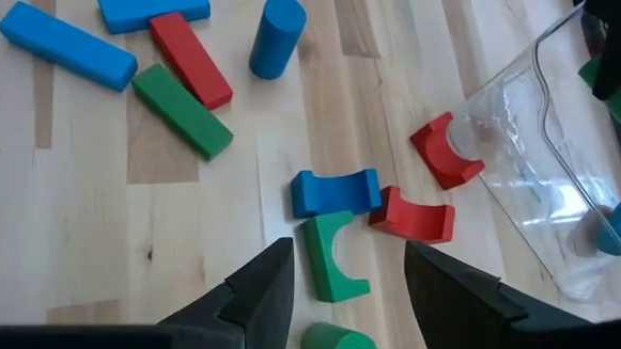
(1) Estimate the sideways and vertical offset of the green cylinder seen at column 337, row 347 from the gripper's line of sight.
1. 0.3 centimetres left, then 9.2 centimetres up 2. 0.3 centimetres left, then 9.2 centimetres down
Solution: 2.
(2) Work out how far left or right the blue arched block seen at column 325, row 195 is from the claw.
Solution: 0.9 centimetres left
(3) Which is more near to the fingers, the arched green block seen at column 339, row 288 or the red arched block seen at column 455, row 170?
1. the red arched block 2. the arched green block
Solution: 2.
(4) How far forward until the jaws are level with the green cylinder seen at column 337, row 347?
1. 2.7 centimetres 2. 5.4 centimetres
Solution: 2.
(5) What's the remaining forward stroke to the blue arched block seen at column 325, row 195?
1. 28.4 centimetres 2. 15.0 centimetres
Solution: 2.
